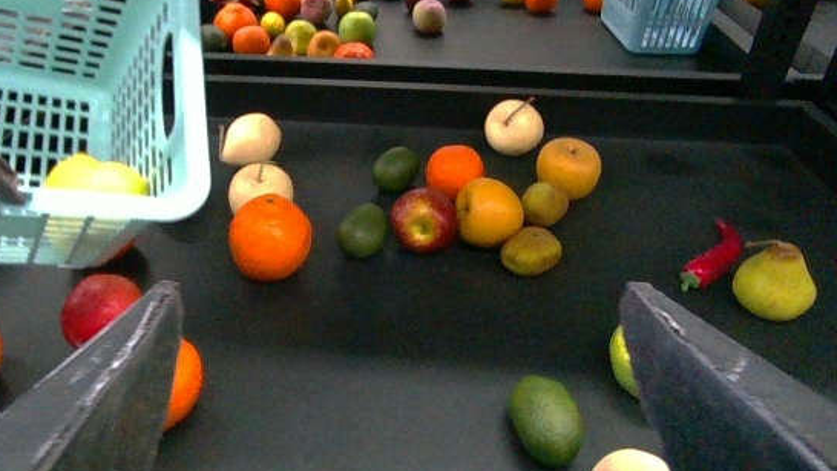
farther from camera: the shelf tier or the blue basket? I think the blue basket.
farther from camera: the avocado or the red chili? I think the red chili.
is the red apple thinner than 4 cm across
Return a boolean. false
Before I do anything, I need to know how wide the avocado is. I'd say 6 cm.
